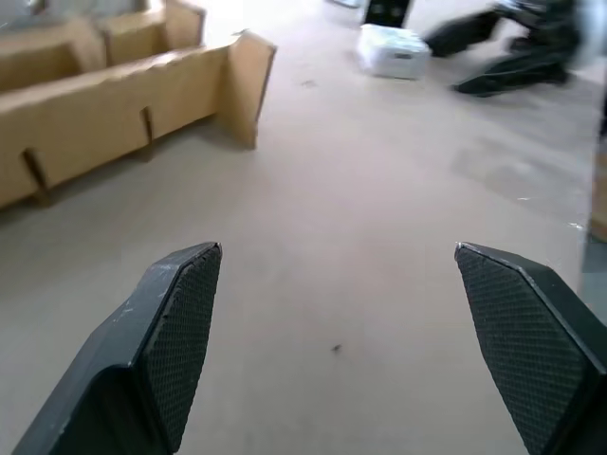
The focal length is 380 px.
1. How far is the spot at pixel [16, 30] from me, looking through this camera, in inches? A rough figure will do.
6 in
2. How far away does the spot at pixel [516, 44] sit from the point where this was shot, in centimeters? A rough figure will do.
29 cm
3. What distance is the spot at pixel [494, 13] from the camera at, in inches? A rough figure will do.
12 in
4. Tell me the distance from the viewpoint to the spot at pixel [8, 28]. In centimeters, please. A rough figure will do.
15 cm
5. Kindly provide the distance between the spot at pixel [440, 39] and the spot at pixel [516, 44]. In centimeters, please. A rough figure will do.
6 cm
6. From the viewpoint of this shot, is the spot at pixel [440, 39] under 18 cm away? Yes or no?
No
